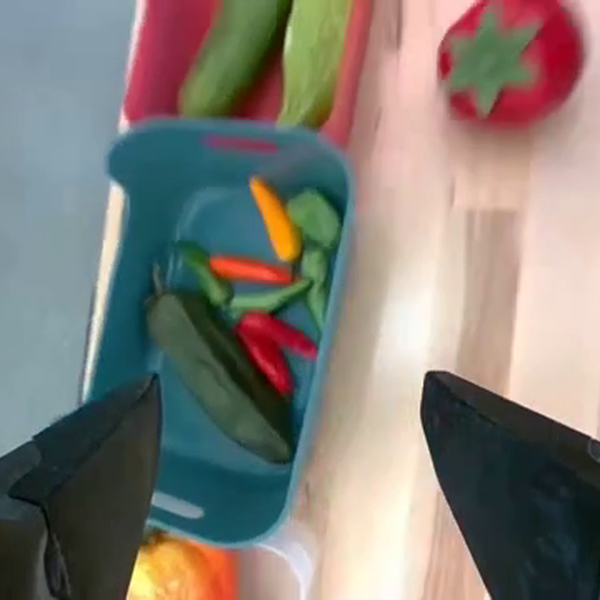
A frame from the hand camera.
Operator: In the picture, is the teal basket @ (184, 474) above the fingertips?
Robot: no
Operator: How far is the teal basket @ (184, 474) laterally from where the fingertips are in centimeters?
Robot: left 4.6
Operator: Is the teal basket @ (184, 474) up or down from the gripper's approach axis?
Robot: down
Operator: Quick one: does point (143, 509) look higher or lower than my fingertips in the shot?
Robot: lower
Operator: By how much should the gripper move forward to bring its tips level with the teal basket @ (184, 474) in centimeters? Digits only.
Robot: 17.4
